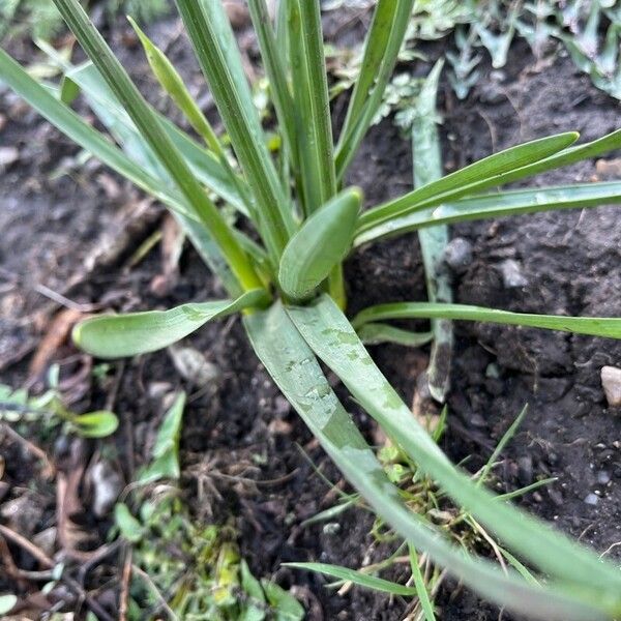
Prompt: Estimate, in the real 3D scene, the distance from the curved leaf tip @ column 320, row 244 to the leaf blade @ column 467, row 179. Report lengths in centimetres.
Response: Roughly 7 centimetres.

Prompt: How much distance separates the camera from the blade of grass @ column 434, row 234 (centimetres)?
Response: Roughly 38 centimetres.

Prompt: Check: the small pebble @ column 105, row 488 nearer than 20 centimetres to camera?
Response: No.

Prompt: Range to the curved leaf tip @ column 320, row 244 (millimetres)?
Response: Roughly 270 millimetres.

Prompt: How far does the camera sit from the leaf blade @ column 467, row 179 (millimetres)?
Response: Roughly 318 millimetres.

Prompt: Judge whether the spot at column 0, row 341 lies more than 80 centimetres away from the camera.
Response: No.

